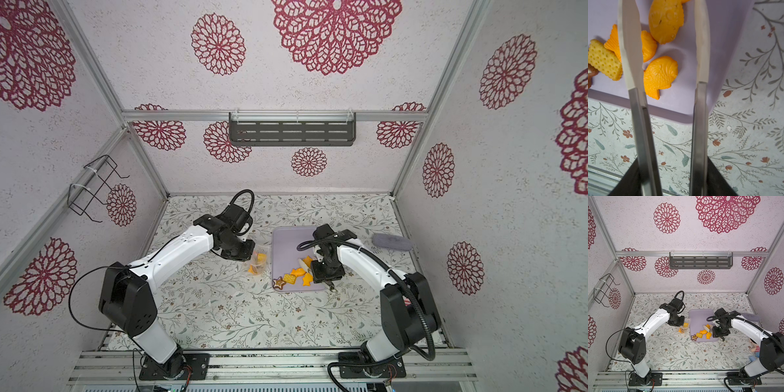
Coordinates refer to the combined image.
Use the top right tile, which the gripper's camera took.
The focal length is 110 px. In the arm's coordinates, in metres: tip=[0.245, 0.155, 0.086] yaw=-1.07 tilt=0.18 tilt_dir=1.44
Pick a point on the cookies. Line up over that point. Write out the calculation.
Cookies: at (661, 74)
Spot straight below the gripper: (680, 115)
Error right in the picture ≈ -0.023 m
Error up in the picture ≈ 0.058 m
Picture right, in the arm's axes = (cos(yaw), sin(yaw)) = (cos(-1.07), sin(-1.07)) = (0.480, -0.877)
Picture up, in the arm's axes = (-sin(yaw), cos(yaw)) = (0.877, 0.480)
Move = error right * picture right + error up * picture up = -0.023 * (0.480, -0.877) + 0.058 * (0.877, 0.480) = (0.040, 0.048) m
Target = tip + move = (0.245, 0.155) + (0.040, 0.048) = (0.285, 0.203) m
Length of the move = sqrt(0.040^2 + 0.048^2) = 0.062 m
Lined up before the move (within 0.02 m)? 0.062 >= 0.02, so no
